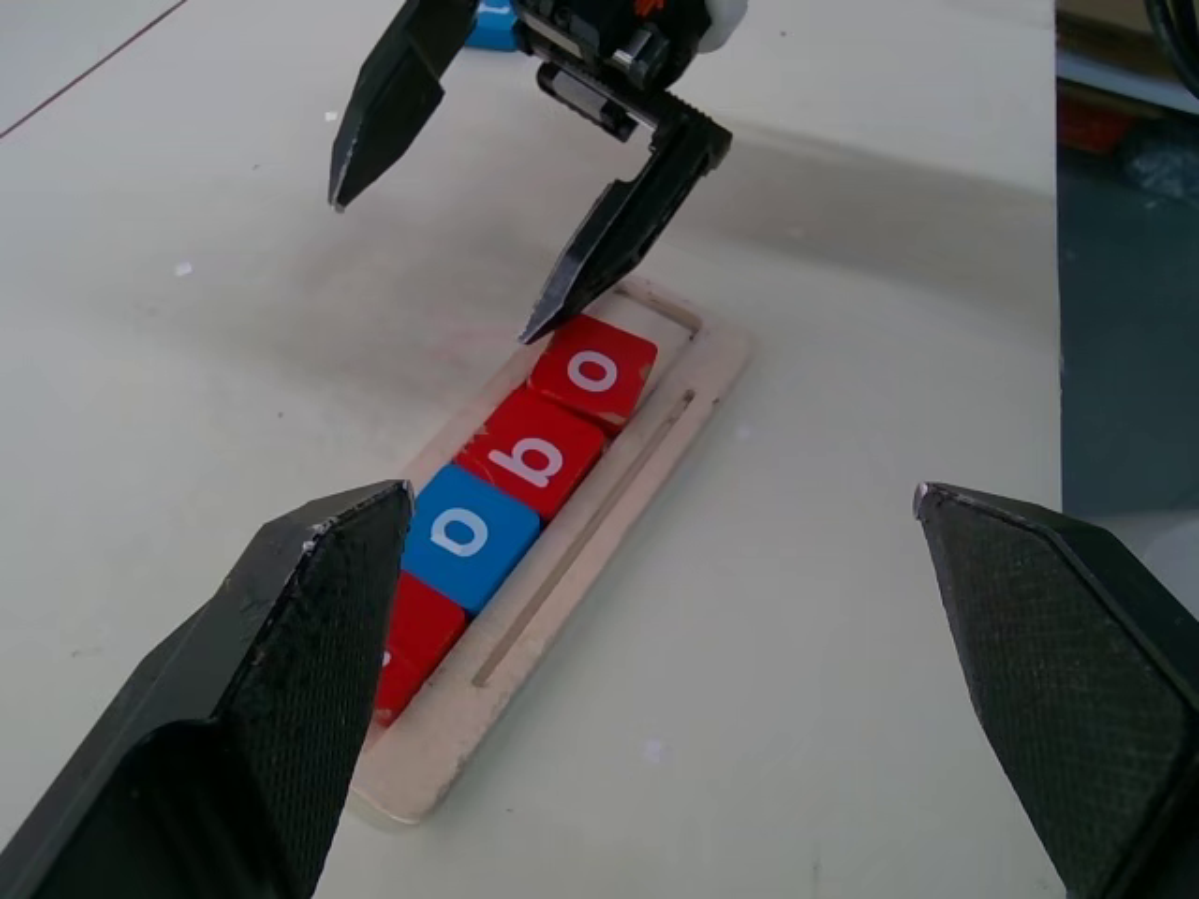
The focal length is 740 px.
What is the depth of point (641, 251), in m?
0.214
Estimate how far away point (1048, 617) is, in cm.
7.5
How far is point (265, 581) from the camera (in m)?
0.070
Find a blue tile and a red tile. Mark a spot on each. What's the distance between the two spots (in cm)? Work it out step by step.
Blue tile: at (473, 532), depth ≈ 18.8 cm
Red tile: at (534, 450), depth ≈ 20.2 cm
Gap across the image ≈ 2.6 cm
Depth gap = 20.2 - 18.8 = 1.4 cm
Straight-line distance = sqrt(gap across the image^2 + depth gap^2) = sqrt(2.6^2 + 1.4^2) = 3.0 cm
